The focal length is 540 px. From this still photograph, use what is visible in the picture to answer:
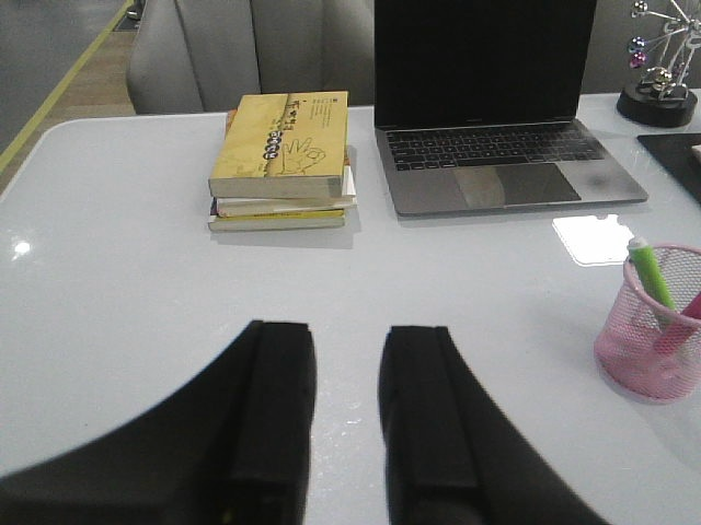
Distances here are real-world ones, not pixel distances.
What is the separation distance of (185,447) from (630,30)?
3.745ft

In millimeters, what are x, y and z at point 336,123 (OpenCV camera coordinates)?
(-18, -143, 664)

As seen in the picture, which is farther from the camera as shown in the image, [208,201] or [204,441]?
[208,201]

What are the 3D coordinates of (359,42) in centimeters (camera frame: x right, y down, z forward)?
(1.6, -36.8, 101.2)

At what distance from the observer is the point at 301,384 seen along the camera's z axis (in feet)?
0.307

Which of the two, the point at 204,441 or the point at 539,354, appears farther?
the point at 539,354

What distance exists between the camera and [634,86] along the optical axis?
32.80 inches

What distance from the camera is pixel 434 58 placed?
73.8 cm

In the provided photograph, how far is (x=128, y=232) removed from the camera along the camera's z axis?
611 millimetres

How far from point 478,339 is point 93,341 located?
34.7cm

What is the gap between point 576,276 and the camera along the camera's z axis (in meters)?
0.551

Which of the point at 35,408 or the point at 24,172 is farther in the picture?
the point at 24,172

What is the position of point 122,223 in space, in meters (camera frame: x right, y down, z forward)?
(-0.265, -0.017, 0.624)

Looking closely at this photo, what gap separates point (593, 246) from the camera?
0.588 meters

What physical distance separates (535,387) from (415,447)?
16.11 inches

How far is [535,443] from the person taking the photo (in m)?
0.409

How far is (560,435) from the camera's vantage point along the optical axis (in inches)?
16.32

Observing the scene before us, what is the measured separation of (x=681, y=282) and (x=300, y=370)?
44.6 cm

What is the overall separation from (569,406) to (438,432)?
15.87 inches

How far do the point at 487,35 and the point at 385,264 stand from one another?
373 millimetres

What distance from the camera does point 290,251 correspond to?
23.01 inches

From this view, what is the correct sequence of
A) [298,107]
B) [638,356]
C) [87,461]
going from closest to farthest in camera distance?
1. [87,461]
2. [638,356]
3. [298,107]

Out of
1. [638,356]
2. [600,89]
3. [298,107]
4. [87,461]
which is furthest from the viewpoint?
[600,89]
